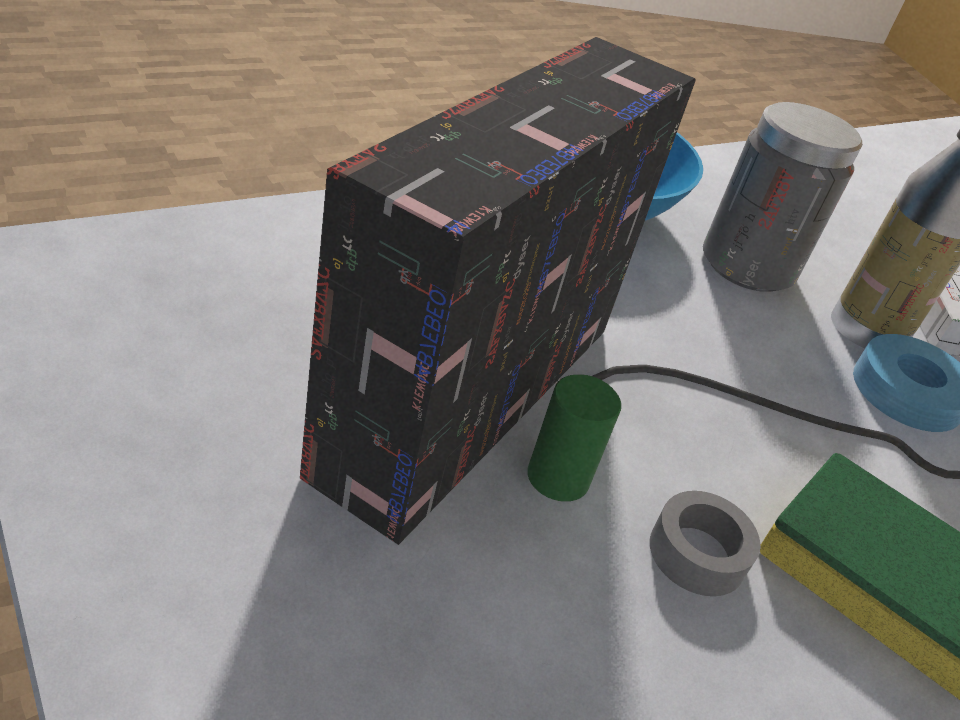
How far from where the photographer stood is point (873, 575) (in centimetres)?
41.3

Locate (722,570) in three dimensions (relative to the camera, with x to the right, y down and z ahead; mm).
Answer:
(111, 97, 409)

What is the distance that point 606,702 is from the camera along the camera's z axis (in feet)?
1.21

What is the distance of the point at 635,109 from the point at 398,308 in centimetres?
15.8

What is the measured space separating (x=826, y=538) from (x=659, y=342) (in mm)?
177

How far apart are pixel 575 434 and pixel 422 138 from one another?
155 millimetres

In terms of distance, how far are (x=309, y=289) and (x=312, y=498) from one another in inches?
6.36

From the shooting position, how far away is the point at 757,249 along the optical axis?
60.7 centimetres

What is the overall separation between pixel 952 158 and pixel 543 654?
38.6 cm

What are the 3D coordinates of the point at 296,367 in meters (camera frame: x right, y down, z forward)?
(-0.100, 0.004, 0.484)

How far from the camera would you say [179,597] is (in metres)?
0.37

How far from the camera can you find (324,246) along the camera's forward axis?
0.34 metres

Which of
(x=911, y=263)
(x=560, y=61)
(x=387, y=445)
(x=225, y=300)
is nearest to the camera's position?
(x=387, y=445)

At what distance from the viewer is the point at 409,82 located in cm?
291.8

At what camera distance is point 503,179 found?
1.099ft

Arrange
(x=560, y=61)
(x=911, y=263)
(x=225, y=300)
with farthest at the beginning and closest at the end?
1. (x=911, y=263)
2. (x=225, y=300)
3. (x=560, y=61)

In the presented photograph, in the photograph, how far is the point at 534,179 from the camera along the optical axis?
0.34m

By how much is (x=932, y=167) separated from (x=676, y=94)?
210 mm

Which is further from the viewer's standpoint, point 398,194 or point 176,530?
point 176,530

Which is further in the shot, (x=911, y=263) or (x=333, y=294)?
(x=911, y=263)

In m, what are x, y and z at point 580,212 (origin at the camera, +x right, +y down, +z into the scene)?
(0.045, -0.066, 0.396)

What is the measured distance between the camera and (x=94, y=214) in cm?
205.9
